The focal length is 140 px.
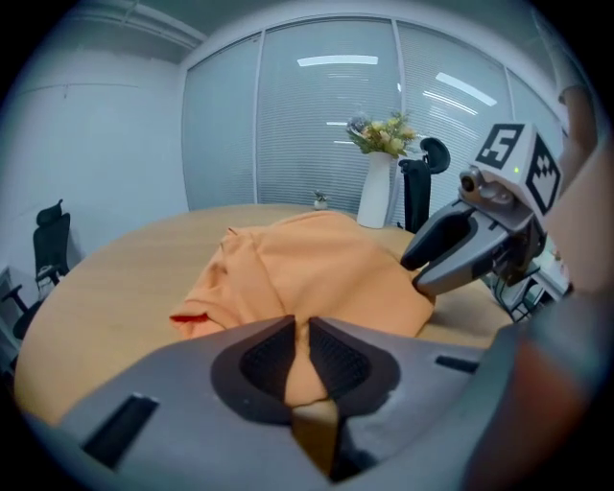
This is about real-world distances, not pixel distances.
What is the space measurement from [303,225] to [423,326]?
17.9 centimetres

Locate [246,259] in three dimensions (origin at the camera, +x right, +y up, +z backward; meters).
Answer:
(-0.057, -0.014, -0.135)

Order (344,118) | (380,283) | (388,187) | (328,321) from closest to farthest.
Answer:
(328,321) < (380,283) < (388,187) < (344,118)

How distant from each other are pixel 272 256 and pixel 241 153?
135.6cm

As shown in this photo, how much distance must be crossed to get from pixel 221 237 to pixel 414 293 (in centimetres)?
35.5

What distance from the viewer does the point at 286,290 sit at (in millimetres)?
122

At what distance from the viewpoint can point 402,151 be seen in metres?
0.334

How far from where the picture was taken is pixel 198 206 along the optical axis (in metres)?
1.491

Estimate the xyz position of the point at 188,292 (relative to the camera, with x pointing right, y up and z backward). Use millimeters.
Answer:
(-142, -59, -144)

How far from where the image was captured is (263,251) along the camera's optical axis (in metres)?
0.141

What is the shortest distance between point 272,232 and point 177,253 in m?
0.218

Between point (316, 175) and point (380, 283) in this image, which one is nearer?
point (380, 283)

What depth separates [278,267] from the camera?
0.134m

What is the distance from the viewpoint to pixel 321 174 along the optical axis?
99.6cm

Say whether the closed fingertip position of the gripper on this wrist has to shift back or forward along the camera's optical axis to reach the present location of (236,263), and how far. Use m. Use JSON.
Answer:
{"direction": "forward", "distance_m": 0.023}

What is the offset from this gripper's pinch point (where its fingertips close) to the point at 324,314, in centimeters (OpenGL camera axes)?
(0.9, -0.5, -0.5)

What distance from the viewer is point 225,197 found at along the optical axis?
4.329 ft

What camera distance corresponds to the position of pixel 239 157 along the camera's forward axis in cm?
110.7

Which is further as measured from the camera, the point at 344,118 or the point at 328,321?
the point at 344,118

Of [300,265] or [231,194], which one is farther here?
[231,194]

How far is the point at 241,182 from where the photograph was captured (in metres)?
1.202

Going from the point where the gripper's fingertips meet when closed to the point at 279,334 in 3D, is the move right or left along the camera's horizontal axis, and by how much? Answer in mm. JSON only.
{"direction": "left", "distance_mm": 25}

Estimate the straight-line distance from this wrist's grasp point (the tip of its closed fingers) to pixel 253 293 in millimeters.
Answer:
55

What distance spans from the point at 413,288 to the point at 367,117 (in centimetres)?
45.3

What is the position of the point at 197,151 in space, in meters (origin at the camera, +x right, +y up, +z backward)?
(-1.172, 1.018, -1.195)

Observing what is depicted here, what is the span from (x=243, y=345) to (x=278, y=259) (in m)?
0.086

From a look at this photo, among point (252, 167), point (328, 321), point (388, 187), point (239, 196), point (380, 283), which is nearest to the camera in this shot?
point (328, 321)
